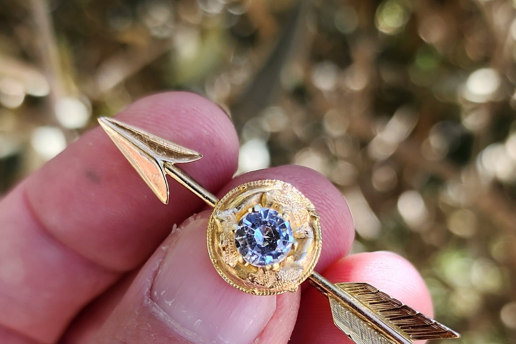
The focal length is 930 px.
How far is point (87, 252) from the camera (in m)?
0.169
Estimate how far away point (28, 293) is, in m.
0.176
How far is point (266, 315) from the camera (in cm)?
12.7
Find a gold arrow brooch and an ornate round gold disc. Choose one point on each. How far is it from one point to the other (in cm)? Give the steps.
Gold arrow brooch: pixel (283, 253), depth ≈ 12.6 cm
Ornate round gold disc: pixel (264, 238), depth ≈ 12.5 cm
Difference across the image ≈ 0.3 cm
Depth difference = 12.6 − 12.5 = 0.1 cm
Distance = √(difference across the image² + depth difference²) = √(0.3² + 0.1²) = 0.3 cm
